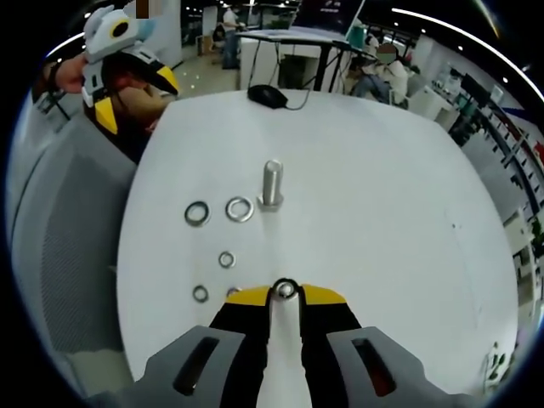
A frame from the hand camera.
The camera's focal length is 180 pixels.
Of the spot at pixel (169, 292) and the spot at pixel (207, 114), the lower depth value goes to the spot at pixel (169, 292).
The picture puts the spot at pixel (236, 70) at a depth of two thousand five hundred forty-six millimetres.
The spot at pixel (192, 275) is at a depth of one hundred seventy-three millimetres.
